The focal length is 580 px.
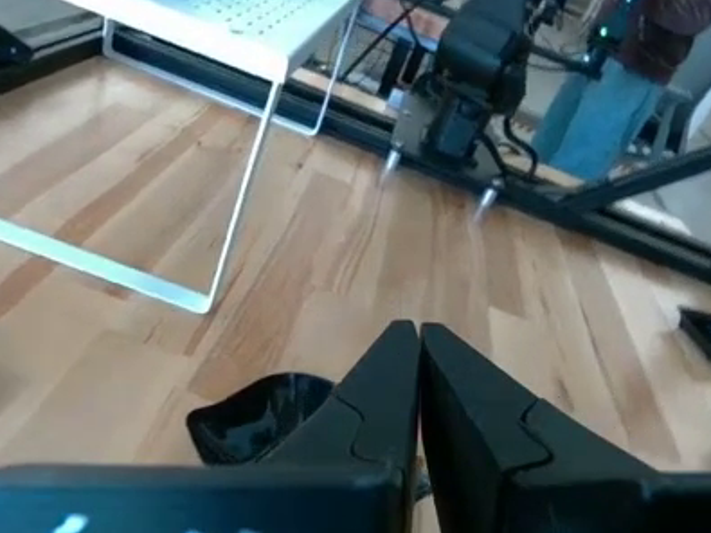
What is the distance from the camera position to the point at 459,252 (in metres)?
0.500

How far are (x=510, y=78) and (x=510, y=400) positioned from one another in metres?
0.532

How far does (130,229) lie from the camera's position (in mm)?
377

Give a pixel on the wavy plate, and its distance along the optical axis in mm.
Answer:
[256,424], 265 mm

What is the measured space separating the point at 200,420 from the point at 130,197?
21.1 centimetres

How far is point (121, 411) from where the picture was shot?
0.882 feet

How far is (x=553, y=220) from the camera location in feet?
2.046

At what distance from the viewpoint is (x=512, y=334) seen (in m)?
0.425

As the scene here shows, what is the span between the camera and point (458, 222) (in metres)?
0.548

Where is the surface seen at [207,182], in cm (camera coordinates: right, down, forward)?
(-11.4, -6.5, 45.4)

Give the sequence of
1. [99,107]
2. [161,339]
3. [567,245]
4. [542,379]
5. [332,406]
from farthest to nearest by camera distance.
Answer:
[567,245]
[99,107]
[542,379]
[161,339]
[332,406]

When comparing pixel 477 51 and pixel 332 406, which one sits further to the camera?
pixel 477 51

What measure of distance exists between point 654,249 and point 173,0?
55.5 centimetres

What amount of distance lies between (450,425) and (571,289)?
0.471 meters

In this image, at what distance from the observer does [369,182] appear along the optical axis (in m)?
0.550

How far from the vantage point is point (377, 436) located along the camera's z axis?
0.063 meters

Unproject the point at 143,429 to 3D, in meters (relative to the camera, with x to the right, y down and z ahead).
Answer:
(-0.095, 0.073, 0.265)

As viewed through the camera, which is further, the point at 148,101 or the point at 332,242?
the point at 148,101
